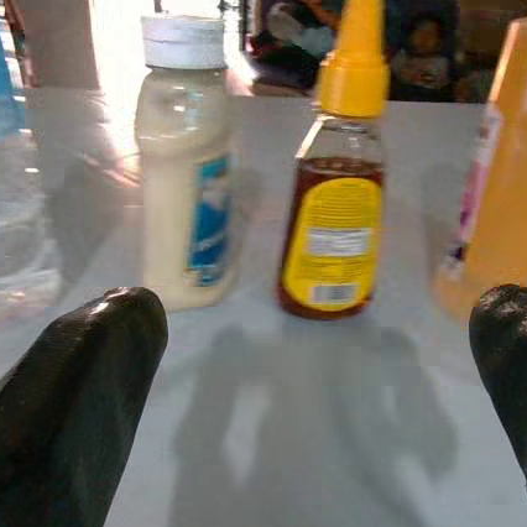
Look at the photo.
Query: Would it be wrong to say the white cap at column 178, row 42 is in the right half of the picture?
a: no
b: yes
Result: b
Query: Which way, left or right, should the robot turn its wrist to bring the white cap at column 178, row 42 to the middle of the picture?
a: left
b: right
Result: a
